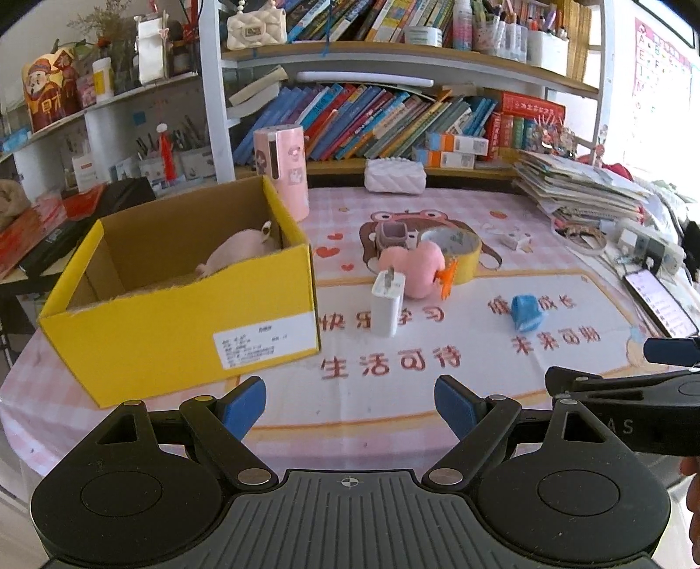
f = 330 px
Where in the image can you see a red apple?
I can't spot any red apple.

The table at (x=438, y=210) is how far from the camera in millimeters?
591mm.

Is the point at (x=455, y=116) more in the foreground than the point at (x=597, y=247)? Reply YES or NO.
NO.

